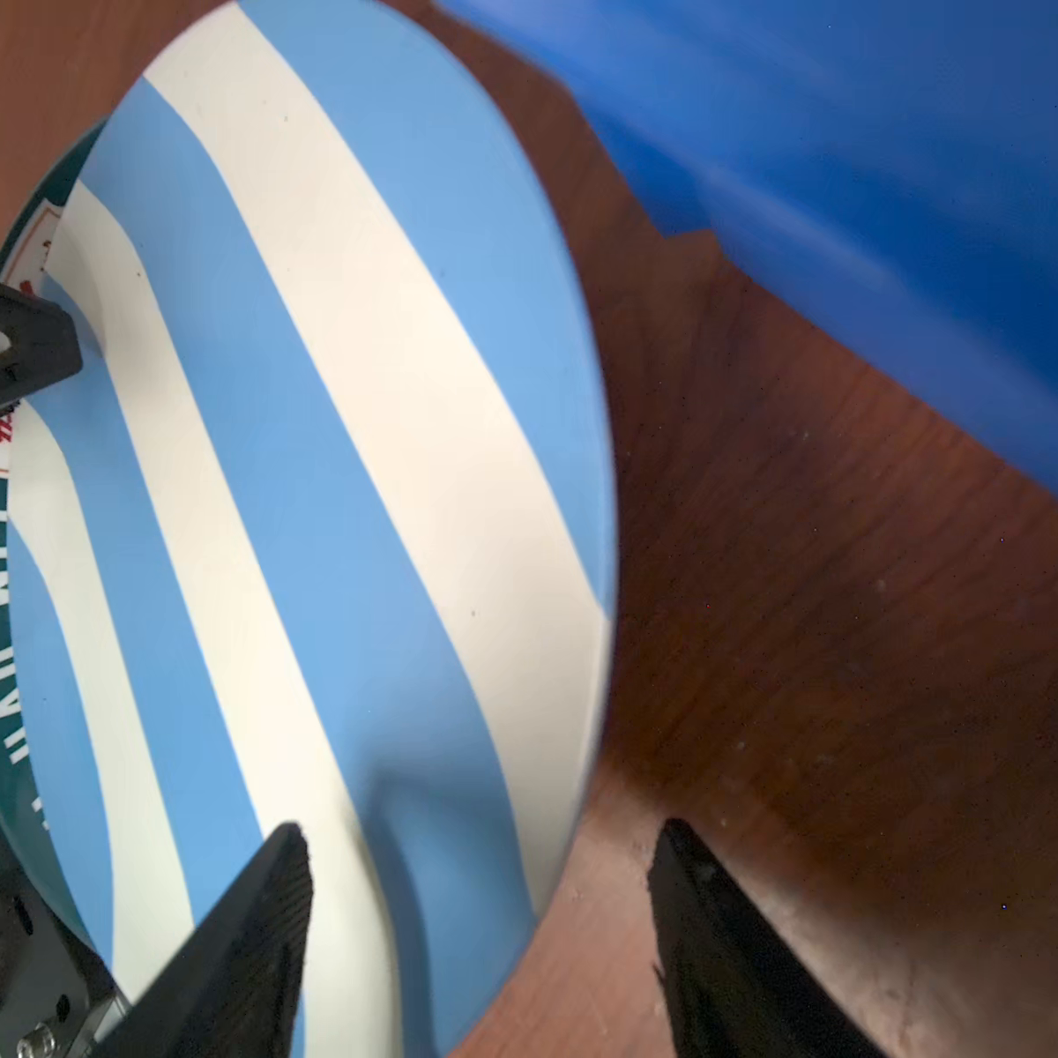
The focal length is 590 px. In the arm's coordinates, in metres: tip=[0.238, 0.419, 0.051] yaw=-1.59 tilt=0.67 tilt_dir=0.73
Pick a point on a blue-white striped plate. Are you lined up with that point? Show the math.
Blue-white striped plate: pixel (310, 487)
Spot straight below the gripper: (472, 854)
Gap right in the image ≈ -0.033 m
Gap up in the image ≈ 0.056 m
Image right, in the arm's axes = (cos(yaw), sin(yaw)) = (cos(-1.59), sin(-1.59)) = (-0.019, -1.000)
Image up, in the arm's axes = (-sin(yaw), cos(yaw)) = (1.000, -0.019)
Move = gap right × image right + gap up × image up = -0.033 × (-0.019, -1.000) + 0.056 × (1.000, -0.019) = (0.057, 0.032) m
New position = tip + move = (0.238, 0.419) + (0.057, 0.032) = (0.295, 0.451) m
Length of the move = √(0.057² + 0.032²) = 0.065 m
Lined up (within 0.02 m)? 0.065 ≥ 0.02, so no
